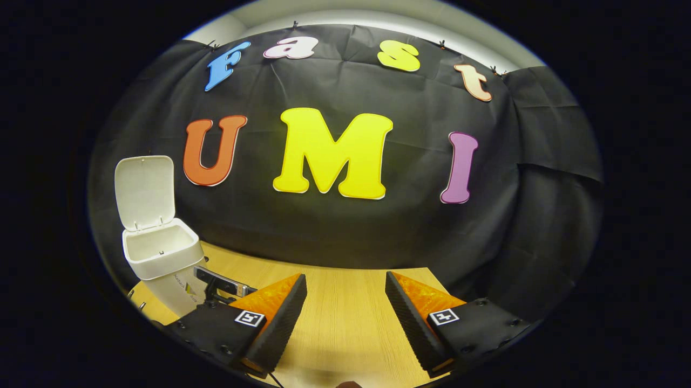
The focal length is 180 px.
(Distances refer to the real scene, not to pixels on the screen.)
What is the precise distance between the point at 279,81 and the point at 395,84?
486mm

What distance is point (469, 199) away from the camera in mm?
653

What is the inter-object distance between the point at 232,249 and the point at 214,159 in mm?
483

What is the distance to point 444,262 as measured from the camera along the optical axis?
737 mm

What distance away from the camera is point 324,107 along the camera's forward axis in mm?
581

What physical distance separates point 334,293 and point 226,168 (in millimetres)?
718

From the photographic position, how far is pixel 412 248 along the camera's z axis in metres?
0.71

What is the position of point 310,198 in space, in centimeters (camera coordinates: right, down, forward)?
(-13.8, -0.4, 64.2)

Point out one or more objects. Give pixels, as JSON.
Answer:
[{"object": "bin", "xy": [162, 251]}]

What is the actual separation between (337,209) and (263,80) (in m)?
0.72

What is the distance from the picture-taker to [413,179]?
2.049 feet

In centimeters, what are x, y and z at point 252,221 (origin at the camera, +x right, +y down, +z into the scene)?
(-39.5, 10.8, 64.9)

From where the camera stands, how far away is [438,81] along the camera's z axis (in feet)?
1.78

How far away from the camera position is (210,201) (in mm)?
617

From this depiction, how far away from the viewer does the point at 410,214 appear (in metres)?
0.66
